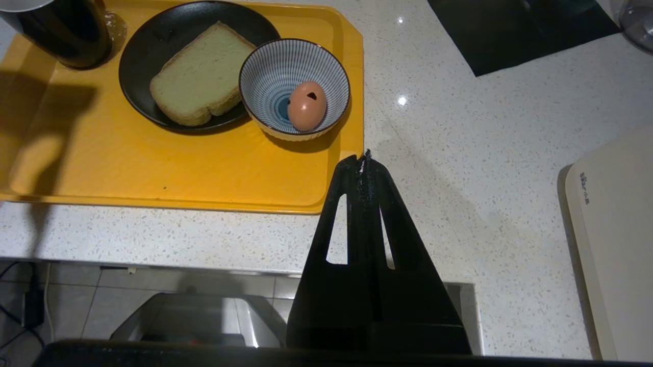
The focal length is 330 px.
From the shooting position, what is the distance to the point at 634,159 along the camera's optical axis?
0.973 ft

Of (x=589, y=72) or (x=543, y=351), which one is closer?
(x=543, y=351)

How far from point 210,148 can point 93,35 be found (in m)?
0.199

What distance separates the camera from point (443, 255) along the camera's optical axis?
0.359 meters

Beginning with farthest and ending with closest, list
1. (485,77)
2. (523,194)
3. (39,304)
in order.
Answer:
(39,304), (485,77), (523,194)

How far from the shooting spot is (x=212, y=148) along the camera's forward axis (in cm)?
38.7

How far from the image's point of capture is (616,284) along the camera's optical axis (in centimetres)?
30.0

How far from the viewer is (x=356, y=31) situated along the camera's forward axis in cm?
43.5

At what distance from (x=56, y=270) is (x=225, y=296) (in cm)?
71.6

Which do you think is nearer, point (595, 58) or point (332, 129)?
point (332, 129)

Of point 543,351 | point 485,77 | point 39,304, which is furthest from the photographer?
point 39,304

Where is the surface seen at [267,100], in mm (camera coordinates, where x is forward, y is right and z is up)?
(363, -66, 92)

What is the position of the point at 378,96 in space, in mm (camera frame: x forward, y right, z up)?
(432, 67, 115)

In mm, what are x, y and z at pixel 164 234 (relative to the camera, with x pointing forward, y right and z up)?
(354, -175, -54)

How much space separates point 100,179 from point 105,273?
1.000 metres

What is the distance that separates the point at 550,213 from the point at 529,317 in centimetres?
12.3

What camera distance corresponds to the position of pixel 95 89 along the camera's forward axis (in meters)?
0.413

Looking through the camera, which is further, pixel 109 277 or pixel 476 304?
pixel 109 277

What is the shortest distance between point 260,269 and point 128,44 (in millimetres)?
330

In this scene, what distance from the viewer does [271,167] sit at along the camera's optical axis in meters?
0.382

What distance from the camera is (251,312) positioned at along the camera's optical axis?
2.953 ft

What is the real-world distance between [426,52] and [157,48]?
35.8 cm

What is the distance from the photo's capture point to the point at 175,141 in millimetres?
388
